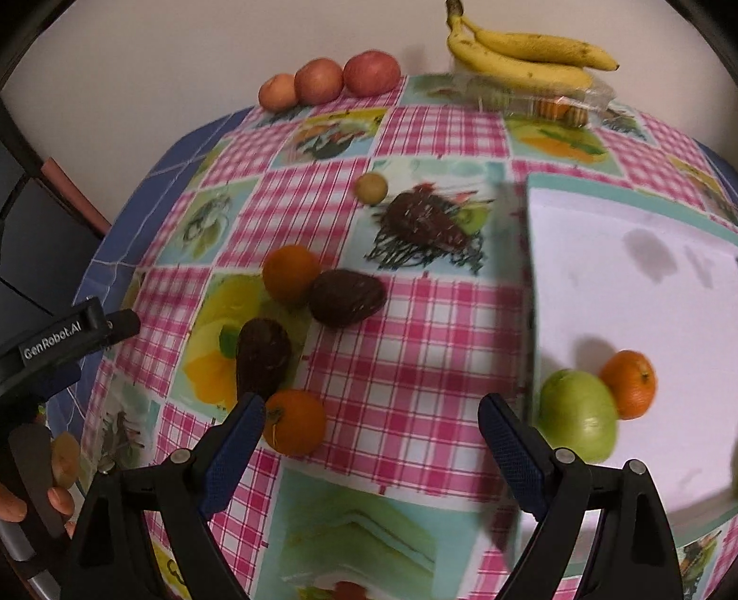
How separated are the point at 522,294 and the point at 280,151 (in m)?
0.291

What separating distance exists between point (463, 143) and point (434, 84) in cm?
18.7

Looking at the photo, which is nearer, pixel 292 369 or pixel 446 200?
pixel 292 369

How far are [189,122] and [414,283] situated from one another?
2.237ft

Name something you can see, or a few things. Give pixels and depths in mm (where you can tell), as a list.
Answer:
- small tan fruit (371,188): 204 mm
- orange (629,385)
- dark spiky fruit (347,297): 156 mm
- green apple (578,415): 88 mm
- white tray (655,295)

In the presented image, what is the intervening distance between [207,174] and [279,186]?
16.8cm

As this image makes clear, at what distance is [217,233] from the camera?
10.20 inches

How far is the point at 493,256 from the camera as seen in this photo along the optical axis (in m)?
0.174

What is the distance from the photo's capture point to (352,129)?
0.280 meters

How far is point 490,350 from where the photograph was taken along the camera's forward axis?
5.83 inches

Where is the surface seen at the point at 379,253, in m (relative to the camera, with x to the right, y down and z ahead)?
(0.007, -0.031, 0.196)

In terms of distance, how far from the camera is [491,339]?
151 millimetres

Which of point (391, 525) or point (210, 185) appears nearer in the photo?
point (391, 525)

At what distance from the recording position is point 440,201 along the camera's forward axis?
20.5cm

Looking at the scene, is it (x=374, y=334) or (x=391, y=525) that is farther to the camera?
(x=374, y=334)

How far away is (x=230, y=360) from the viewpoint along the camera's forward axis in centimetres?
18.6

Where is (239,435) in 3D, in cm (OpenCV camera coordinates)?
(-4.3, 4.4, 8.2)

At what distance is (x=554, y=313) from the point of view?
0.143 meters
